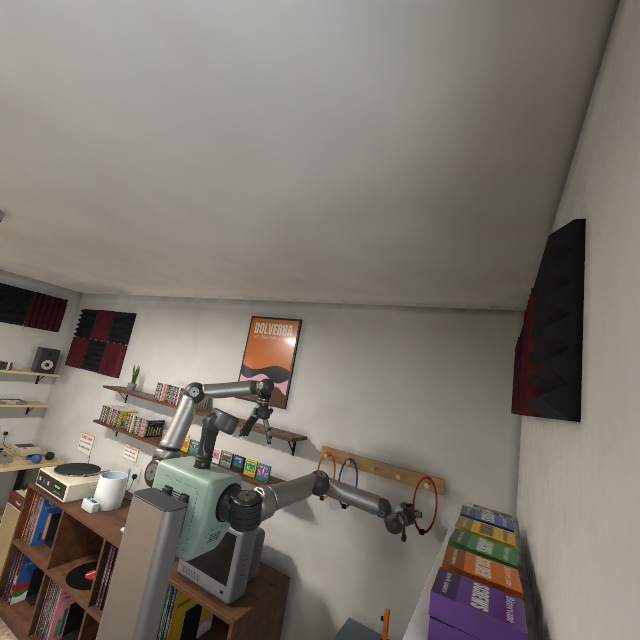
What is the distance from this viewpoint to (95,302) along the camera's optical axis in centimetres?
347.3

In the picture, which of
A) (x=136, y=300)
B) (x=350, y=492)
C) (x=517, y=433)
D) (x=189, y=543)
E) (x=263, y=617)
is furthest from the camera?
(x=136, y=300)

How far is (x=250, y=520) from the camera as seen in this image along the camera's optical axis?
1134mm

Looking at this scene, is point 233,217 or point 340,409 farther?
point 340,409

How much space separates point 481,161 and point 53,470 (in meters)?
3.173

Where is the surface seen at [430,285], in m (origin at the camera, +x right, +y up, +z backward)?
(0.500, 0.156, -1.496)

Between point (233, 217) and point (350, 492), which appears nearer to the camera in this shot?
point (233, 217)

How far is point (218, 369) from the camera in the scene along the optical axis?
2455mm

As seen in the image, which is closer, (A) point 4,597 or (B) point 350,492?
(B) point 350,492

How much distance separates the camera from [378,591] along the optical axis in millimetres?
1624

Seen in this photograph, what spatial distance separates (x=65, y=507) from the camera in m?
2.153

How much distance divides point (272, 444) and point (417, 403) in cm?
95.2

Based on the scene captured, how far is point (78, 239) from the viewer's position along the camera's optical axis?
1.723 m

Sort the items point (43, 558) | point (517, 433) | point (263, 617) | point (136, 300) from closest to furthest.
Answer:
point (517, 433), point (263, 617), point (43, 558), point (136, 300)

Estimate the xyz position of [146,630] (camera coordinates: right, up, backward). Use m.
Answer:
(-0.533, -0.953, -1.014)

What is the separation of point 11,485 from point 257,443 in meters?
2.901

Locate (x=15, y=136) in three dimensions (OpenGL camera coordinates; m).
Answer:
(-0.827, 0.498, -0.898)

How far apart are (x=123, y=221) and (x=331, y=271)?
0.903 meters

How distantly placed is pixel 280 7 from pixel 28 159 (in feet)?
3.249

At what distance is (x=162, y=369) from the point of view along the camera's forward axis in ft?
8.989

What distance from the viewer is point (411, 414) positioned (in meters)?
1.751

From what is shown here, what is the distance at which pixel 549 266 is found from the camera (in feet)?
1.658

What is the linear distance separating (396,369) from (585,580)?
4.844 feet
